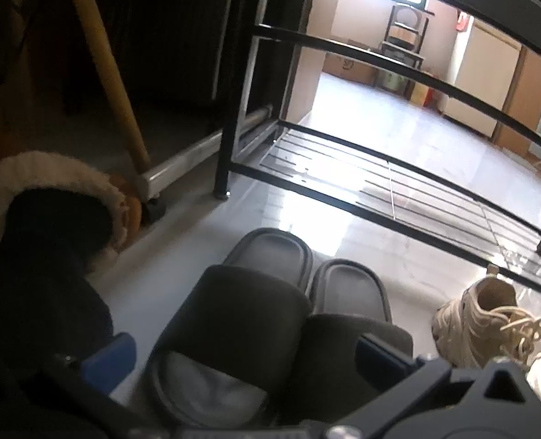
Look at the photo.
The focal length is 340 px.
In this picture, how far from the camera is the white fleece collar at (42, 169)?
253 millimetres
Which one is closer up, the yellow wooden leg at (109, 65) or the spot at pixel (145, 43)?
The yellow wooden leg at (109, 65)
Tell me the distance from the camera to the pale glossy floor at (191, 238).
406 millimetres
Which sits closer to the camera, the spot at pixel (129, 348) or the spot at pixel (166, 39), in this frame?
The spot at pixel (129, 348)
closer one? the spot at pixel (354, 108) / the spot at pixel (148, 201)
The spot at pixel (148, 201)
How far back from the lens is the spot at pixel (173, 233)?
404 millimetres
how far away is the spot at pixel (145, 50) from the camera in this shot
558 millimetres
